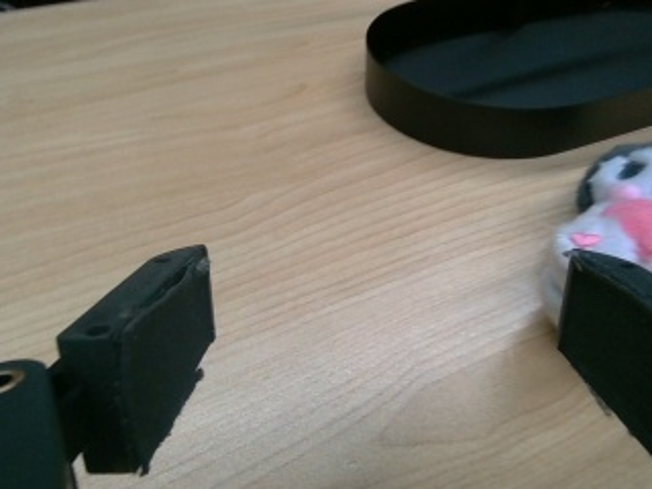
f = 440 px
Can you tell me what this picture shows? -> A robot gripper's two black fingers are over a light wood-grain surface, with soft white, grey and pink plush at the right and a black rounded tray behind.
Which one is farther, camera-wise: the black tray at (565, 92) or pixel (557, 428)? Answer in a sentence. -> I think the black tray at (565, 92).
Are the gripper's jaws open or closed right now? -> The gripper is open, with its two fingers wide apart.
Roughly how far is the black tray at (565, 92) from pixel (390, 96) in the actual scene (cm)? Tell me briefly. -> Somewhere around 12.2 cm.
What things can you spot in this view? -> Black tray, plush toys, gripper fingers, wooden table
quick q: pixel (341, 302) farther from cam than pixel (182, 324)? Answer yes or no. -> Yes.
